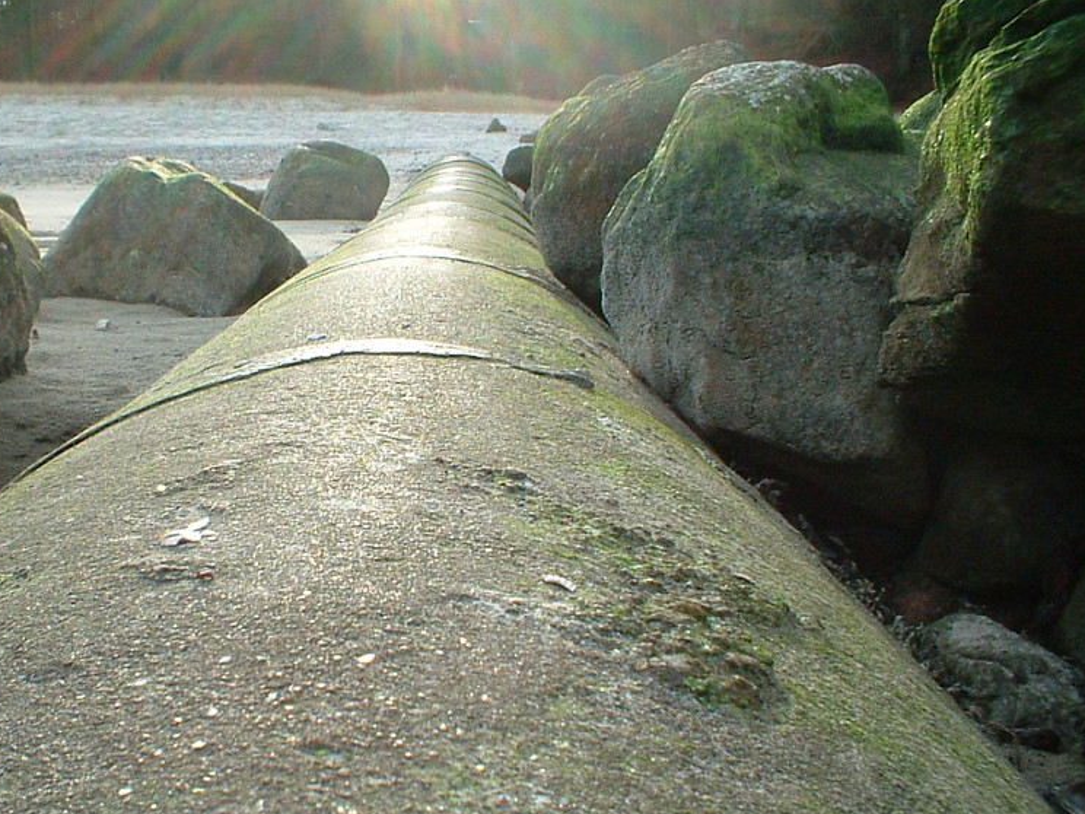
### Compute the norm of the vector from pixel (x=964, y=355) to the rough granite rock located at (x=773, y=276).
approximately 1.3 feet

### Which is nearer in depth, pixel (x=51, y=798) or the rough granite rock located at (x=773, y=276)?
pixel (x=51, y=798)

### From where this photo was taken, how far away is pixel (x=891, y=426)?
approximately 9.5 feet

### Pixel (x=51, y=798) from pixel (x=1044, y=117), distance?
approximately 6.9 feet

